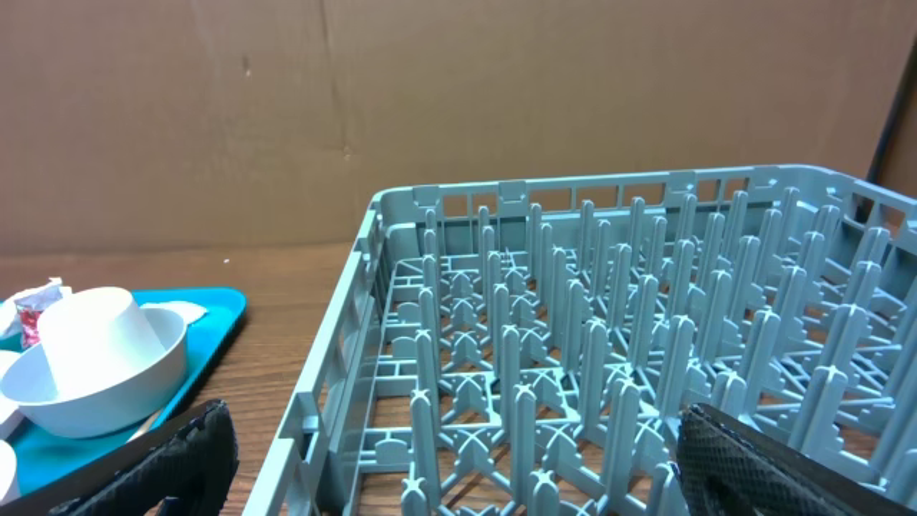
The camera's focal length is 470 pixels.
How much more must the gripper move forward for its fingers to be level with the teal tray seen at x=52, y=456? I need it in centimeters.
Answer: 16.3
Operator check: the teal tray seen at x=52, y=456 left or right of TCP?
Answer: left
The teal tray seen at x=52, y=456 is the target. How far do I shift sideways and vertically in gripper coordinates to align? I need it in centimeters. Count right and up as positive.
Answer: -28.5, -19.3
